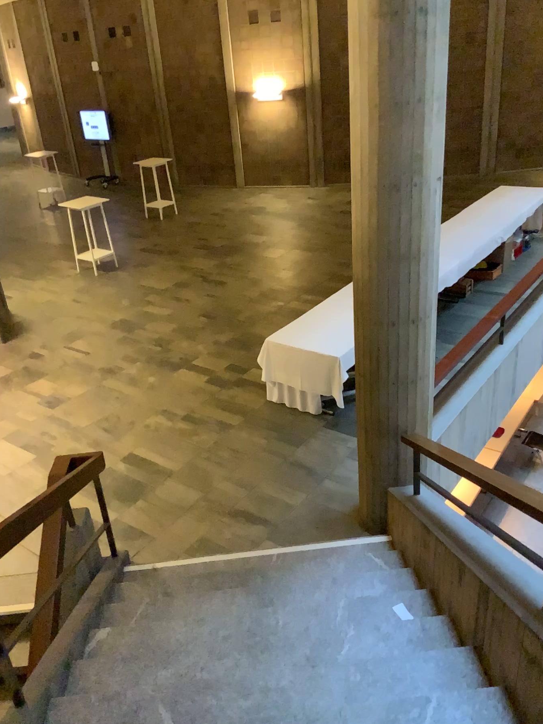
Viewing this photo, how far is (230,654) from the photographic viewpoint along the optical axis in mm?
3185

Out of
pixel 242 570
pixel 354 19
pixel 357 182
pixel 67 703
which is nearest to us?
pixel 67 703

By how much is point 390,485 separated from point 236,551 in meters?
1.22

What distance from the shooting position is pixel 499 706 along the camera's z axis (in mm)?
2580

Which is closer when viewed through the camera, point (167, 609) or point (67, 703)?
point (67, 703)

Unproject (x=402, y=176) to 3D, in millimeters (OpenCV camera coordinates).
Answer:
(741, -1043, 3614)

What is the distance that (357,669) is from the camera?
2.88 m

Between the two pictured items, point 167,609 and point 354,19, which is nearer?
point 354,19

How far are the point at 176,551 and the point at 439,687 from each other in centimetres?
248

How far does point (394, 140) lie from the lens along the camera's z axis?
354cm

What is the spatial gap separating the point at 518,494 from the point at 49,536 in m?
2.52

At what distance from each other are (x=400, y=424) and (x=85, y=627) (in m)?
2.31

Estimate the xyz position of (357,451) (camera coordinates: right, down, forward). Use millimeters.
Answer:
(616, 641, 4607)

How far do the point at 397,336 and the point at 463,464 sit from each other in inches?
46.2

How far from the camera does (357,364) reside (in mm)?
4289

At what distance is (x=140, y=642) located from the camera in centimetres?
344

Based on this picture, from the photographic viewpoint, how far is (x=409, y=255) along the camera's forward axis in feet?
12.4

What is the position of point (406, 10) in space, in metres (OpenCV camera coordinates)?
(0.68, -1.77, 3.23)

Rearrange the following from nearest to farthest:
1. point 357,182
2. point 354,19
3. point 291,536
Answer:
point 354,19, point 357,182, point 291,536

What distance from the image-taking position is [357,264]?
12.8 ft

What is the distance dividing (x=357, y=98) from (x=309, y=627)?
2.80 meters

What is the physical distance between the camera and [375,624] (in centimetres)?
332

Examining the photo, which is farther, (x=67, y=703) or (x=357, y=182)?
(x=357, y=182)
